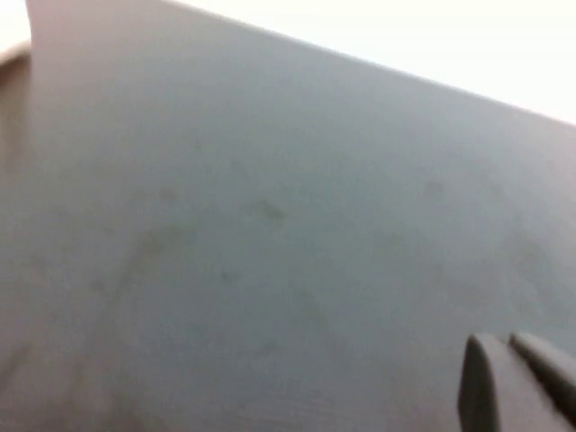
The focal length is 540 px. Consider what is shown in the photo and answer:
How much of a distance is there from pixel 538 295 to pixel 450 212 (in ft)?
0.27

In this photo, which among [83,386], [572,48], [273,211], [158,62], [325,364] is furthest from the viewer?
[572,48]

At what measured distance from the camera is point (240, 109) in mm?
428

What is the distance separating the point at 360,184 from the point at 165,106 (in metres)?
0.15

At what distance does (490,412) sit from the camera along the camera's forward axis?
0.314 ft

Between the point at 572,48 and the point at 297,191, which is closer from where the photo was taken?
the point at 297,191

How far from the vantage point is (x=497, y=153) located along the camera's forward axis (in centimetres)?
49.6

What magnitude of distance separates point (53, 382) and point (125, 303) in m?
0.05

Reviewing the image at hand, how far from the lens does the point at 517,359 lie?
0.10m

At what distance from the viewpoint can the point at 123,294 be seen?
0.27 m

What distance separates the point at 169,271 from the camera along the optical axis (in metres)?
0.29

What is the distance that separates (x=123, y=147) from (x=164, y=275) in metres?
0.11

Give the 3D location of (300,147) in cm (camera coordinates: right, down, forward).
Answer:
(1.0, -6.1, 41.3)

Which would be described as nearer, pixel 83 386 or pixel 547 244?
pixel 83 386

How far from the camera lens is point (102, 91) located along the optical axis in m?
0.39

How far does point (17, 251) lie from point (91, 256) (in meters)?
0.03

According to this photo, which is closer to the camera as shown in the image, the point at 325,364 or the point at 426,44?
the point at 325,364

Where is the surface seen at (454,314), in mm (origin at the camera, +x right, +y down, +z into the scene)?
(101, 52, 331)

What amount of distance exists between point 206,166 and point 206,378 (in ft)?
0.52

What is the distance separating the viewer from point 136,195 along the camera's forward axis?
1.068 feet

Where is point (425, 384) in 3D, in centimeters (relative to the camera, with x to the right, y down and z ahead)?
(7.3, 8.2, 28.7)

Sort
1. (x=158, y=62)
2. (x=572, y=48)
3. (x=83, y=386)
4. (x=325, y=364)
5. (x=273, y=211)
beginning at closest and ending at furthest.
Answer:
(x=83, y=386)
(x=325, y=364)
(x=273, y=211)
(x=158, y=62)
(x=572, y=48)

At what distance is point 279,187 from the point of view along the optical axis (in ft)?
1.22
